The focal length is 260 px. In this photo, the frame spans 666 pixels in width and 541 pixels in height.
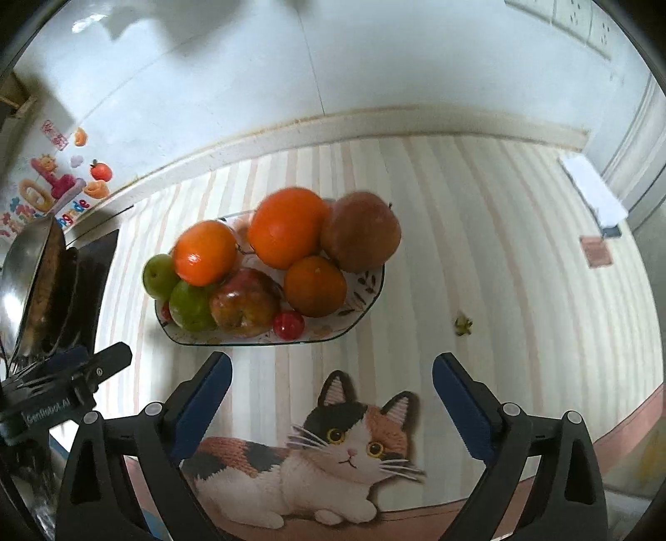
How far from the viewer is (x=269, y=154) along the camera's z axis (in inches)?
14.50

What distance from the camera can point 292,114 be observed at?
317 mm

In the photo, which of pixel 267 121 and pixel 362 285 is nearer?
pixel 362 285

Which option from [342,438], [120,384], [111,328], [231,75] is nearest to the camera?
[342,438]

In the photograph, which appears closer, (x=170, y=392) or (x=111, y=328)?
(x=170, y=392)

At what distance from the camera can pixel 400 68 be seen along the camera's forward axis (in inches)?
9.57

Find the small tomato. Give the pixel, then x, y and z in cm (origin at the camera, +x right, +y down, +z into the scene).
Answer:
(288, 325), at (-3.5, 3.5, 21.2)

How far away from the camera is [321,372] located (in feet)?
0.77

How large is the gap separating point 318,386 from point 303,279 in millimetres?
104

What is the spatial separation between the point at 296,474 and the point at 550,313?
0.32m

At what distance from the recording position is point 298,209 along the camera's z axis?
217 mm

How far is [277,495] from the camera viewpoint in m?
0.19

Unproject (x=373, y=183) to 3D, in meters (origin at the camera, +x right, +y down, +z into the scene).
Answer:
(0.055, -0.128, 0.310)

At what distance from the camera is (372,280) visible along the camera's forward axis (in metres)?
0.24

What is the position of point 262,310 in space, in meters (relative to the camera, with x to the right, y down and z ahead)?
(-0.057, 0.023, 0.212)

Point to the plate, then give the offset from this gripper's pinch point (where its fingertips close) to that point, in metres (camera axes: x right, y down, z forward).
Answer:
[366, 300], offset (0.031, -0.021, 0.101)

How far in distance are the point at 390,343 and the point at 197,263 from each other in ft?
0.63

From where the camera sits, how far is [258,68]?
0.24m

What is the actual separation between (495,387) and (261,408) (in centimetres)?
23.2
